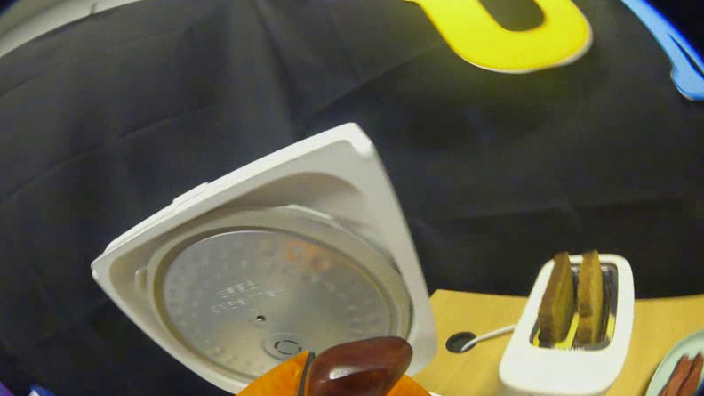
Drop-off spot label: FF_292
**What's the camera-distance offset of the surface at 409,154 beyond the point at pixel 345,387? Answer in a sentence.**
Relative to the point at pixel 345,387, the surface at 409,154 is further back by 18.2 inches.

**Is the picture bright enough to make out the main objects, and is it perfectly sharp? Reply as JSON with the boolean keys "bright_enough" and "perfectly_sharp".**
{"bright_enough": true, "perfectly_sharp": false}

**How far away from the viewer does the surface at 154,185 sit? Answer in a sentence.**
The camera's distance to the surface at 154,185 comes out to 24.8 inches.

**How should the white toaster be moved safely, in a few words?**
Unplug it, let it cool, grip the sides.

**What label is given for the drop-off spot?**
The drop-off spot is labelled FF_292.

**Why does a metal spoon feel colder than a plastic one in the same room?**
Metal conducts heat away from your hand faster than plastic does.

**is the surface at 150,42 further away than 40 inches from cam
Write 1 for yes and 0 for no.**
0

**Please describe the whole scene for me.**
A raised white lid with a round metal inner plate fills much of the left and centre, in front of a black cloth backdrop. To the right, a white toaster holding two brown slices of bread sits on a light wood surface, with part of a pale green plate at the edge. Yellow and blue shapes show along the top, and something orange and dark brown pokes in at the bottom.

